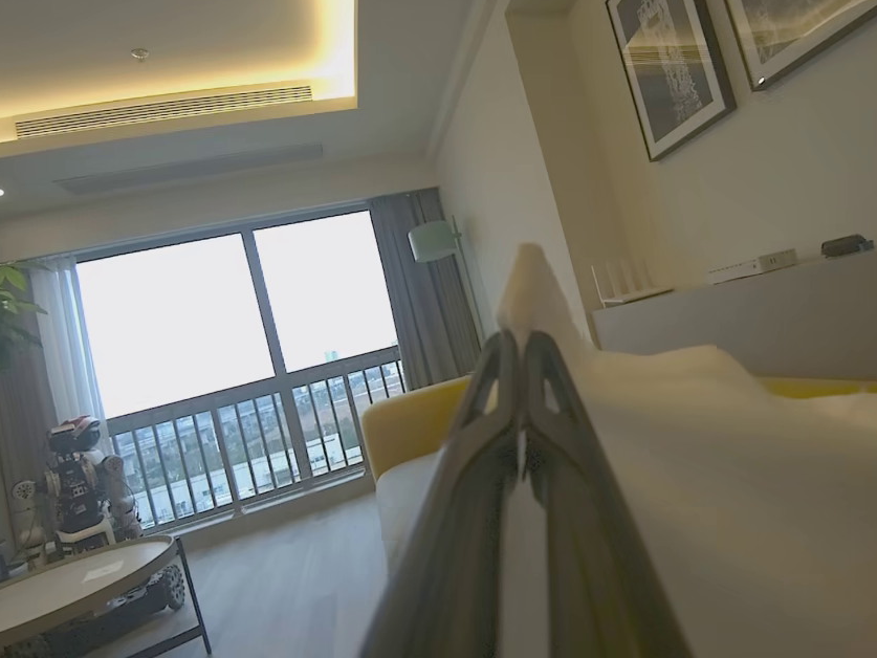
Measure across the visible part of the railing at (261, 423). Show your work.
Physical size ≈ 78.6 cm
Edges: (251, 384), (279, 492)
Apparent size = √((279 − 251)² + (492 − 384)²) = 112 px
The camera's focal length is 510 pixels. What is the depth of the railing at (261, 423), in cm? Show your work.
Distance = focal length × physical size ÷ apparent size = 510 × 78.6 ÷ 112 = 357.9 cm
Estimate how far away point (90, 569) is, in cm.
171.8
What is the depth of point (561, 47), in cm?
214.1
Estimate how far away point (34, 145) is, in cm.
249.8
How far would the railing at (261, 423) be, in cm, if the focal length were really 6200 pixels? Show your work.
Distance = focal length × physical size ÷ apparent size = 6200 × 78.6 ÷ 112 = 4351.1 cm
